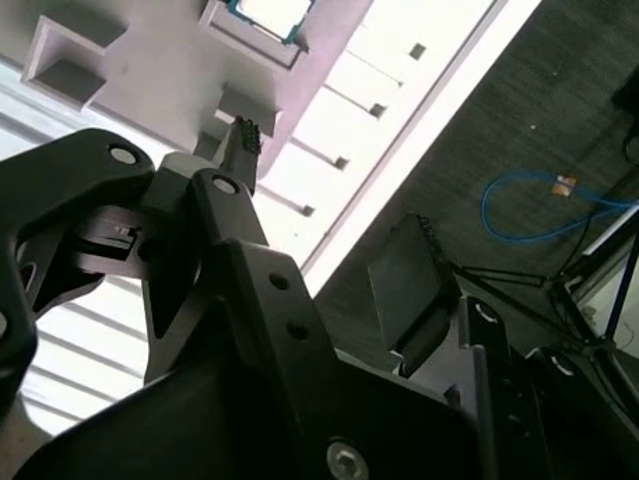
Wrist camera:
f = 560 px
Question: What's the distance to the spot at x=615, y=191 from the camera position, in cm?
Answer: 132.7

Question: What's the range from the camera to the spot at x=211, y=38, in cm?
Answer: 29.8

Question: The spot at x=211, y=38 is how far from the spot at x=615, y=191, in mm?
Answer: 1274

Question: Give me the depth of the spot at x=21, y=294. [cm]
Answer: 6.8

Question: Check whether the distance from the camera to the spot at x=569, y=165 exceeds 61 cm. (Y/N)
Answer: Y.

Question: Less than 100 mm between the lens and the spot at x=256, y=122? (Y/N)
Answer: N.

